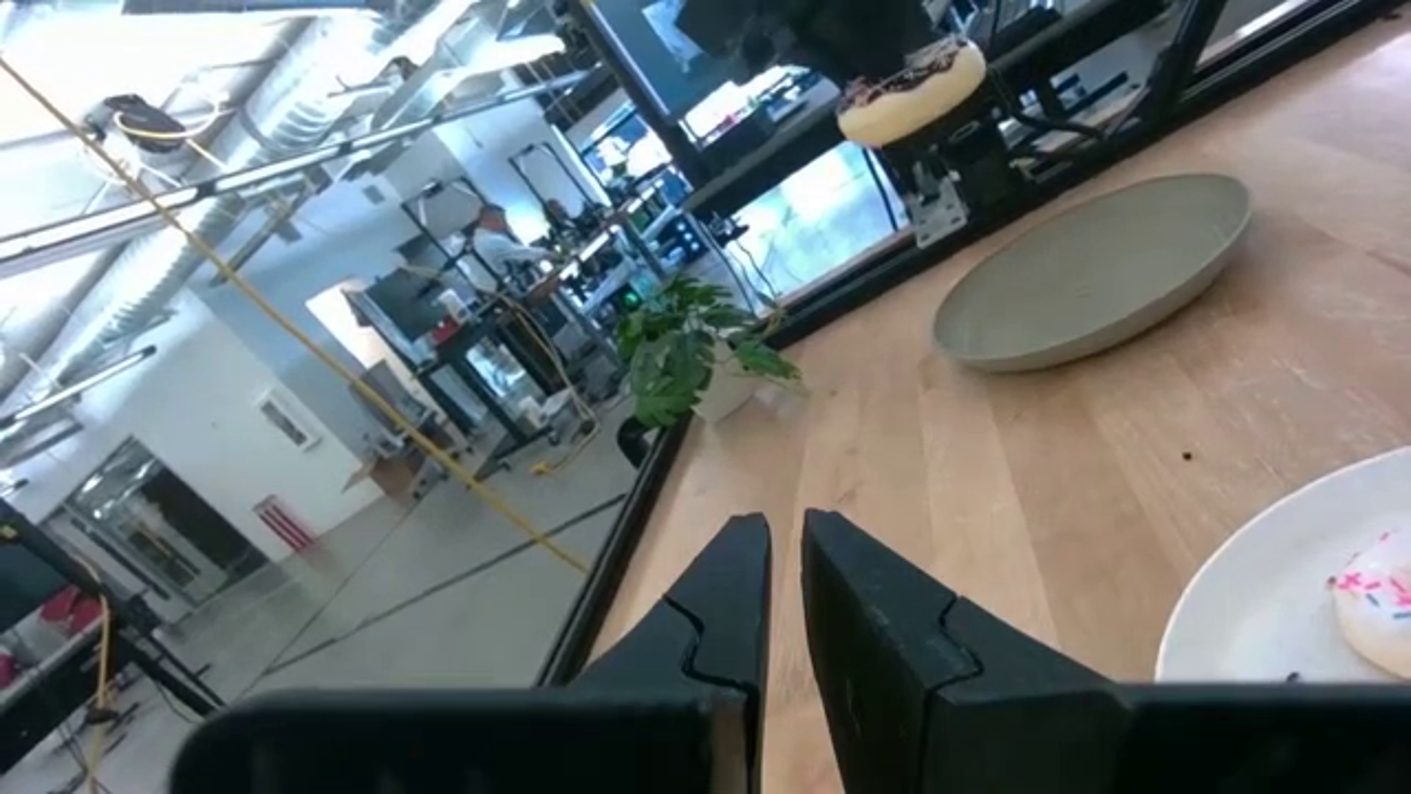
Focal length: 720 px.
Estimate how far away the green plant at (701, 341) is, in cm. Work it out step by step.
Real size ≈ 12.5 cm
Edge pixels: (628, 366), (758, 322)
Size in pixels = √((758 − 628)² + (366 − 322)²) = 137 px
Depth = focal length × real size ÷ size in pixels = 720 × 12.5 ÷ 137 = 65.7 cm
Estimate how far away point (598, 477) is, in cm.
306.5
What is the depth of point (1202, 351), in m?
0.342
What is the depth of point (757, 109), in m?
1.090
